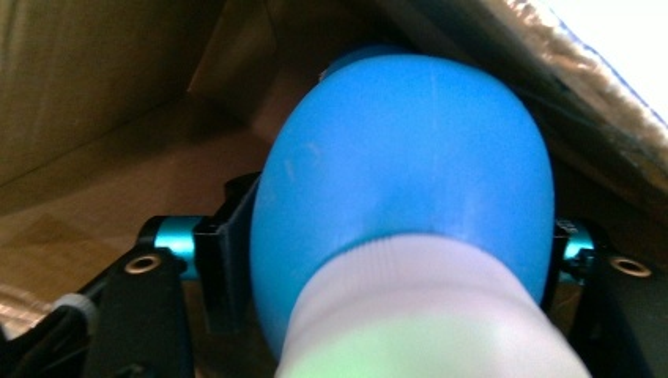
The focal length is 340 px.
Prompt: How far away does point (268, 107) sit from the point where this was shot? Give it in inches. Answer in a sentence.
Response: The distance from the camera to point (268, 107) is 8.3 inches.

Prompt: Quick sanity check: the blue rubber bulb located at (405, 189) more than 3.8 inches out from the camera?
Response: No.

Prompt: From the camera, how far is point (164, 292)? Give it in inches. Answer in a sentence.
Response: From the look of it, point (164, 292) is 2.8 inches from the camera.

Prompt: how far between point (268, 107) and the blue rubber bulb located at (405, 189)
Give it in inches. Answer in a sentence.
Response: The actual distance between point (268, 107) and the blue rubber bulb located at (405, 189) is close to 6.2 inches.

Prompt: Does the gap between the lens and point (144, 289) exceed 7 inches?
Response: No.

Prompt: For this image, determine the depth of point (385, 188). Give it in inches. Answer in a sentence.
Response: The distance from the camera to point (385, 188) is 2.9 inches.

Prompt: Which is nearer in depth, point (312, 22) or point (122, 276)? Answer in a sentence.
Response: Of point (312, 22) and point (122, 276), the camera is closer to point (122, 276).

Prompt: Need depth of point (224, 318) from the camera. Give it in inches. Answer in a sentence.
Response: The camera is separated from point (224, 318) by 3.6 inches.

